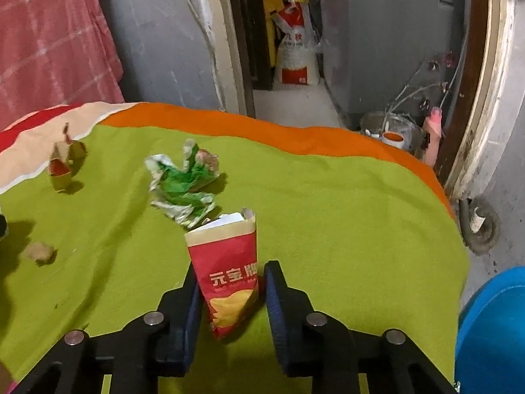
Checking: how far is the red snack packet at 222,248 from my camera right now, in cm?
Roughly 9.1 cm from the viewpoint.
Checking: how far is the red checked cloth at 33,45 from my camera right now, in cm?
Roughly 28.2 cm from the viewpoint.
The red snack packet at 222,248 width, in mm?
That'd be about 22 mm.
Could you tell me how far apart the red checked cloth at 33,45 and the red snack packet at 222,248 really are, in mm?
454 mm or so.
